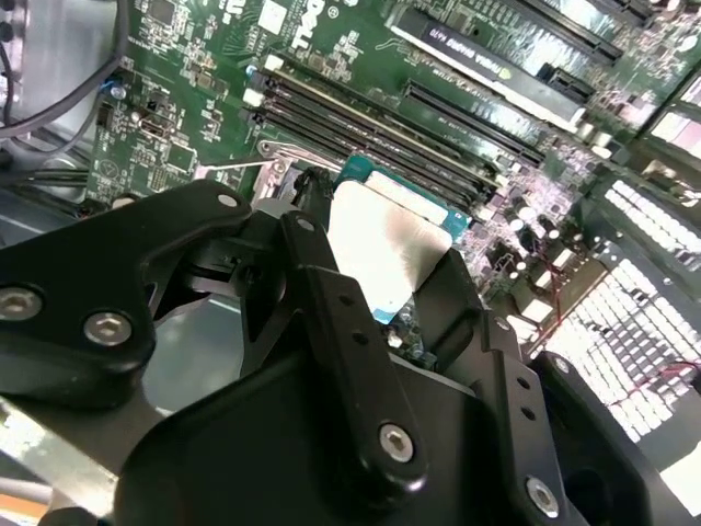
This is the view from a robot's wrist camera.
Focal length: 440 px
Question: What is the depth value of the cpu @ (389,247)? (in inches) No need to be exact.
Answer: 6

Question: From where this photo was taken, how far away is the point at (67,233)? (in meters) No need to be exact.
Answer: 0.08

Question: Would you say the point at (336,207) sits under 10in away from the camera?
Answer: yes

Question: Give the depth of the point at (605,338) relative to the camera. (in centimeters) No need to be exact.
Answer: 24

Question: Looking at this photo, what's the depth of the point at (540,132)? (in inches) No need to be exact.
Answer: 10

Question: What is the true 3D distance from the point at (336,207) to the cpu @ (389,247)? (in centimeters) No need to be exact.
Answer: 2

